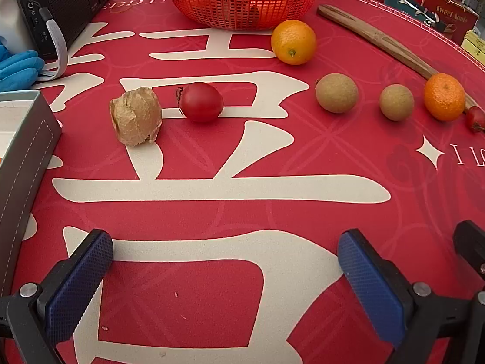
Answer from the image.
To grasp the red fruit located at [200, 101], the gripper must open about 23 millimetres.
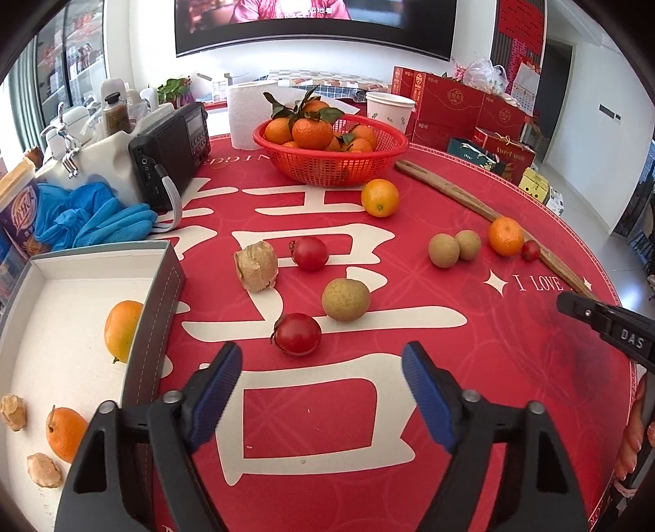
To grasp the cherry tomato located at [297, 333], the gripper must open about 24 millimetres.
